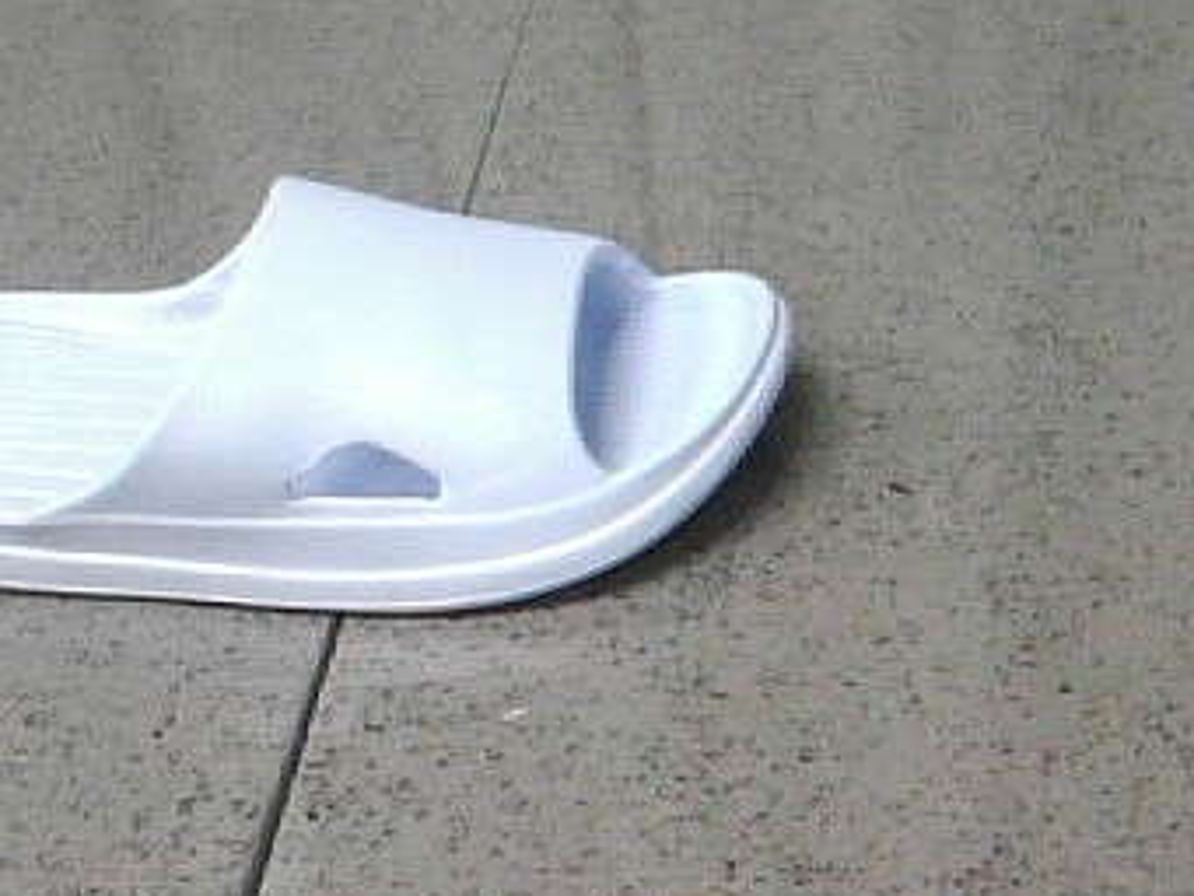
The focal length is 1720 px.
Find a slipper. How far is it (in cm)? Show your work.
Location: (400, 411)
Edges: (256, 604), (285, 178)
Size in the image = sqrt((285 - 256)**2 + (604 - 178)**2) = 427 px
True size ~ 9.8 cm
Distance from the camera = focal length * true size / size in the image = 1720 * 9.8 / 427 = 39.5 cm
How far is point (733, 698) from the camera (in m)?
0.35
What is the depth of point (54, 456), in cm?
38.3
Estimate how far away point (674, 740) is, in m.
0.34
